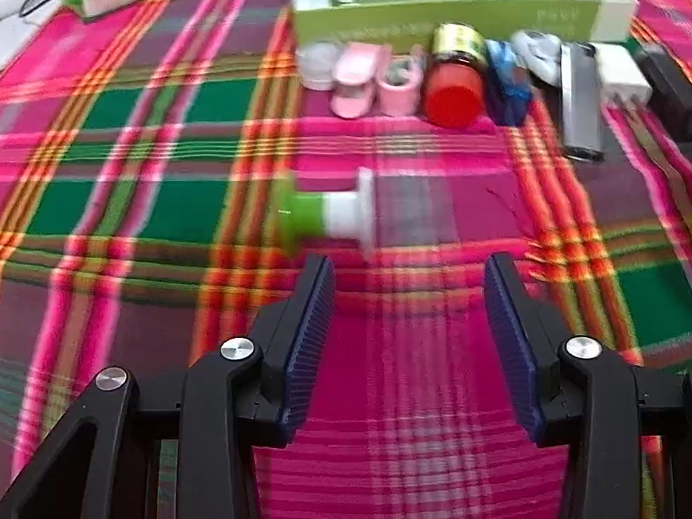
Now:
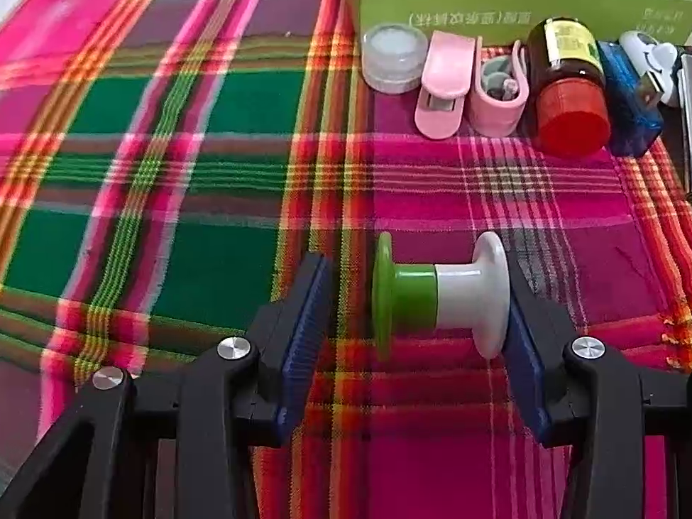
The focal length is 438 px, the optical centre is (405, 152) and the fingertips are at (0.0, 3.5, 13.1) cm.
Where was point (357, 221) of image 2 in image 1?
[282, 173]
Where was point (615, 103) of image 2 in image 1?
[497, 84]
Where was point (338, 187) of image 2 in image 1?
[272, 153]
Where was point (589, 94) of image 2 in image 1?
[464, 75]
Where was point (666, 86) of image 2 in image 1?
[549, 69]
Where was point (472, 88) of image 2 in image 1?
[374, 78]
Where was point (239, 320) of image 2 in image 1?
[199, 238]
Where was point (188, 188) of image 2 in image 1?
[169, 159]
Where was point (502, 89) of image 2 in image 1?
[397, 78]
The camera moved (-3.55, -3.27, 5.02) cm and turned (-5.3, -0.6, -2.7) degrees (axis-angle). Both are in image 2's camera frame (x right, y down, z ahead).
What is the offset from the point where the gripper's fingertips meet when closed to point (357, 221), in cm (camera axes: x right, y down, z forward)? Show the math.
Match in image 1: (282, 173)
Lens distortion: small
Without the rotation = (282, 173) rotated by (5.3, 0.6, 2.7) degrees = (287, 127)
Shift in y = 127 - 221 = -94 px
Pixels from centre = 127 - 152 = -25 px
Depth = (focal length · move down - pixels from centre · move ahead) / shift = (438 · (-3.27) - (-25) · 5.02) / (-94) = (-1432.26 - (-125.5)) / (-94) = -1306.76 / (-94) = 13.9 cm
Right of the camera = (x - centre x) · depth / focal length = (357 - 405) · 13.9 / 438 = -1.5 cm
Down from the camera = (y - centre y) · depth / focal length = (221 - 152) · 13.9 / 438 = 2.2 cm
Offset = (right, down, depth) - fingertips = (-1.5, 2.2, 13.9) - (0.0, 3.5, 13.1) = (-1.5, -1.3, 0.8) cm
Is that point where the fingertips would close? maybe
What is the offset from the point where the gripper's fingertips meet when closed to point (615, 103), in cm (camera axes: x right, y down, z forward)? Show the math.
Match in image 1: (497, 84)
Lens distortion: too large to triangulate
Estimated depth ≈ 16.2 cm
Right of the camera ≈ 8.5 cm
Down from the camera ≈ -2.0 cm
Offset = (right, down, depth) - fingertips = (8.5, -2.0, 16.2) - (0.0, 3.5, 13.1) = (8.5, -5.5, 3.1) cm
Is that point where the fingertips would close? no
